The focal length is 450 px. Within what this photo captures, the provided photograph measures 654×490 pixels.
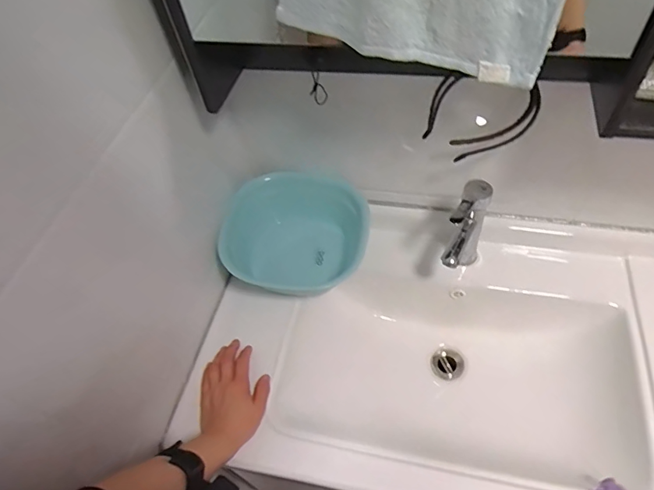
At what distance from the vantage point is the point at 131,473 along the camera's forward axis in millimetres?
465

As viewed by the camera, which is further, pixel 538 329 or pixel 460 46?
pixel 538 329

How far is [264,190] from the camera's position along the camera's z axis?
79.2 cm

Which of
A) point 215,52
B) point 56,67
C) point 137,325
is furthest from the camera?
point 137,325

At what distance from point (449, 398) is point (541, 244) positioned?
31.4cm

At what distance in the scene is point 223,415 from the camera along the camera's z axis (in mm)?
616

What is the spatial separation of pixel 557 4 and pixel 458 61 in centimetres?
9.7

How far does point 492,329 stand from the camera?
781 mm

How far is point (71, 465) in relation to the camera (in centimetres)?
60.1

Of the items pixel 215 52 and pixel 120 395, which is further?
pixel 120 395

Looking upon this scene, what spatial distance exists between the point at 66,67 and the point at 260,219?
1.520 feet

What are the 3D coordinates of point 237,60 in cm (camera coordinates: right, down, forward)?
(-10.4, -21.6, 53.3)

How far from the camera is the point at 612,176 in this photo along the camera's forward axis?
0.704 meters

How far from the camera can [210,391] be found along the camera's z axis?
64.9cm

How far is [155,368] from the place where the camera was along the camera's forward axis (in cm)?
63.1

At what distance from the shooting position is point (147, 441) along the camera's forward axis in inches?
25.89

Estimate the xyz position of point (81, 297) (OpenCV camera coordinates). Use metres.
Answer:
(-0.270, 0.058, 0.496)

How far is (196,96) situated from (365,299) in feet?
1.389

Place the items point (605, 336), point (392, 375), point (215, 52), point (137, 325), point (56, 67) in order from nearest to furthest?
point (56, 67)
point (215, 52)
point (137, 325)
point (605, 336)
point (392, 375)

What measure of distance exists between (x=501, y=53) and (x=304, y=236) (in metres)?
0.457

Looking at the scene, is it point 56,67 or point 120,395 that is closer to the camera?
point 56,67

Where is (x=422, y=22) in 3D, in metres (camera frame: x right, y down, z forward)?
(0.093, -0.216, 0.438)

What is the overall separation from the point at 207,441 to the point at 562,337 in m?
0.581
